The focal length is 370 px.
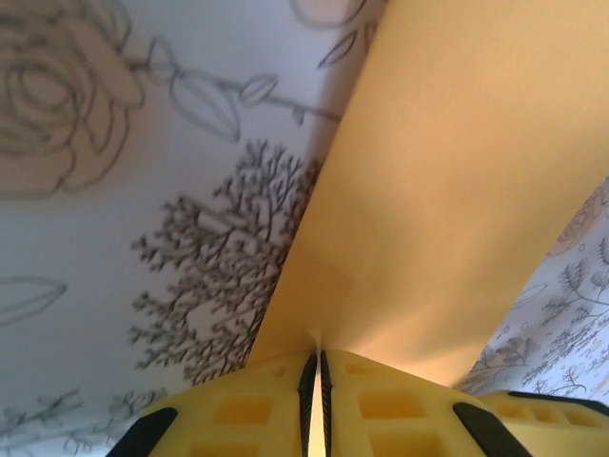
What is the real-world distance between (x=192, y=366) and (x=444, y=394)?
0.049 metres

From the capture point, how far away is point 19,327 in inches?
2.18

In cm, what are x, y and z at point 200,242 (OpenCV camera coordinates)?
(-1.8, 0.2, 6.2)

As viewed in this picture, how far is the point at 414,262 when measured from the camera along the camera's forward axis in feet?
0.304

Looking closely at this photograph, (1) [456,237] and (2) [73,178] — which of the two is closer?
(2) [73,178]

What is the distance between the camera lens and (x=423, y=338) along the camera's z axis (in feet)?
0.368

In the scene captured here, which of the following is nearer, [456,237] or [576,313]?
[456,237]

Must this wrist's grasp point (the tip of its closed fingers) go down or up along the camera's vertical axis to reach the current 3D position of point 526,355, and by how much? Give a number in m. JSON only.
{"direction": "down", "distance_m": 0.023}

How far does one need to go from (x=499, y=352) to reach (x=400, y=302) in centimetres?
7.9

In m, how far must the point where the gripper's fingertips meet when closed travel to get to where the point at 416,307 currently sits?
0.032

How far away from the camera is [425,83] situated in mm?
69

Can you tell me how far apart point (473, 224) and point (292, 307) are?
0.052 metres

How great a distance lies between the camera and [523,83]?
8.0 cm

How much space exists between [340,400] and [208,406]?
0.078 feet

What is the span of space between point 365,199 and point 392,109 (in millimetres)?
18

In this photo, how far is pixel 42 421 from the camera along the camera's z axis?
0.214 ft

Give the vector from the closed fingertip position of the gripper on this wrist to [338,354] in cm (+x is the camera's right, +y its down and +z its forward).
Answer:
(0.5, -0.6, -1.0)

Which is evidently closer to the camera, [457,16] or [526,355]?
[457,16]

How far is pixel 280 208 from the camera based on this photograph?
66mm

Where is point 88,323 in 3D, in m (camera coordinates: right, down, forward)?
(-0.036, 0.015, 0.060)

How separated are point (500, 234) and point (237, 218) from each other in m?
0.079

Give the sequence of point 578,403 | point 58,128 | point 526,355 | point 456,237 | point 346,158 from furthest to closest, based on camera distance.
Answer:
point 526,355
point 578,403
point 456,237
point 346,158
point 58,128

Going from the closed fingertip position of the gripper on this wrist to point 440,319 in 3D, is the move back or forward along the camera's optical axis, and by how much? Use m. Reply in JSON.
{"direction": "forward", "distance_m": 0.017}

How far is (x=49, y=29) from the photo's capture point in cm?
4.1

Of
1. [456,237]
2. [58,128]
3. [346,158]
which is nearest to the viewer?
[58,128]

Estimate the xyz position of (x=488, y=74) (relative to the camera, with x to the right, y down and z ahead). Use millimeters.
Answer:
(37, -31, 74)

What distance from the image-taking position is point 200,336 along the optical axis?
0.237 ft
